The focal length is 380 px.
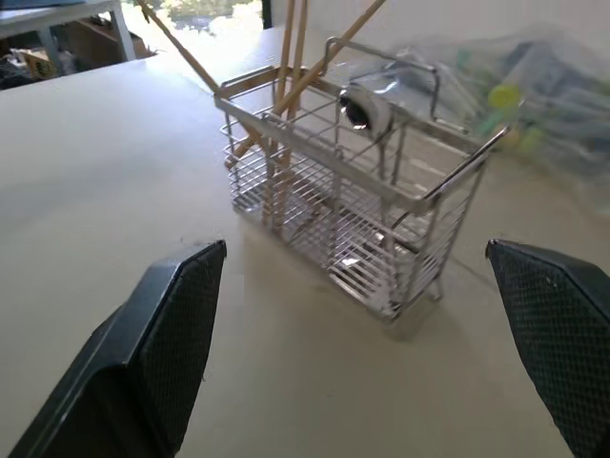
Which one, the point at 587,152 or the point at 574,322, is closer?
the point at 574,322

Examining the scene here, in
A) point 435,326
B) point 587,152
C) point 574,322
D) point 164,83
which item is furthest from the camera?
point 164,83

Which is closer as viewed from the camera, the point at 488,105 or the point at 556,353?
the point at 556,353

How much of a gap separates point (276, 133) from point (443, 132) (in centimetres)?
11.4

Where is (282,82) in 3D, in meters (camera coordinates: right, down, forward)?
(-0.016, -0.128, 0.330)

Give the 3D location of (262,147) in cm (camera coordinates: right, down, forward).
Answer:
(-3.2, -6.9, 32.0)

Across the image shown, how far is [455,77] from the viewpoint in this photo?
549mm

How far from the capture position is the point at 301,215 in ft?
1.255

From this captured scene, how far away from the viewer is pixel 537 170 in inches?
18.35

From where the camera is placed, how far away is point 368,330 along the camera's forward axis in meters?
0.301

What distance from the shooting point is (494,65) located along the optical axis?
0.539 metres

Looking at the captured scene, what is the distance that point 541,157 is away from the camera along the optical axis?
457mm

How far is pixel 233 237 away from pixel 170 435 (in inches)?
12.59

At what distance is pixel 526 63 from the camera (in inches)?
20.27

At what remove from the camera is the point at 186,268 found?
0.077 metres

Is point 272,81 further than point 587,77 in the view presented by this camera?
No

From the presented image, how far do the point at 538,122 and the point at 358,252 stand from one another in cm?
31.9

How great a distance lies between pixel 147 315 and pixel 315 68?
28.9 cm

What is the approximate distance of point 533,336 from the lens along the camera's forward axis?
0.265ft

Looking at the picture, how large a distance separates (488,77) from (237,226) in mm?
413

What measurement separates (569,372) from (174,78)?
72.3 centimetres

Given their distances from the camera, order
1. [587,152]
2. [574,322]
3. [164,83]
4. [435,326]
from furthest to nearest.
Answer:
[164,83] > [587,152] > [435,326] > [574,322]

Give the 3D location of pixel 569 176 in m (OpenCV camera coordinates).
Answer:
(0.312, -0.061, 0.432)
